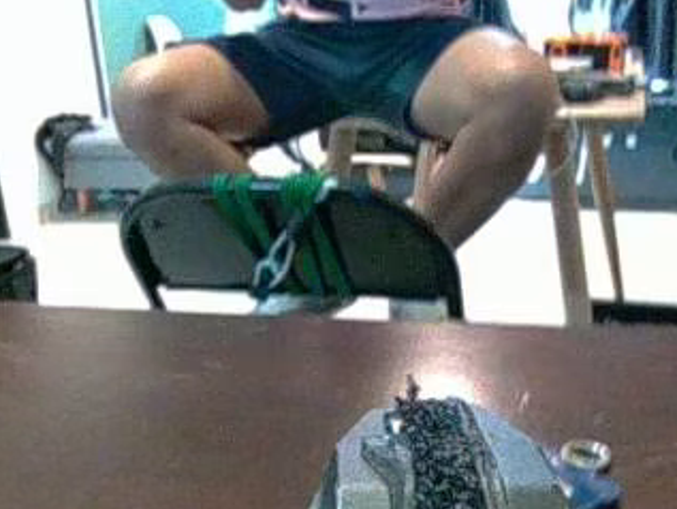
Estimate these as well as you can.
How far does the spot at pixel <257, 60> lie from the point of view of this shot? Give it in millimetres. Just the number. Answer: 1241
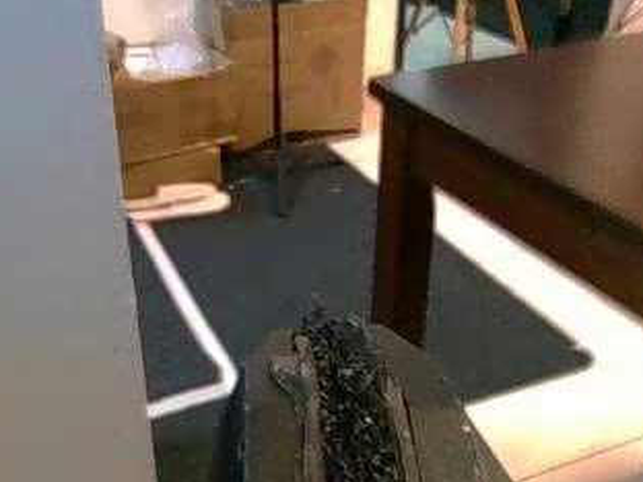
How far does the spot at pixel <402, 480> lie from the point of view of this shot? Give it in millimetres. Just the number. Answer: 75
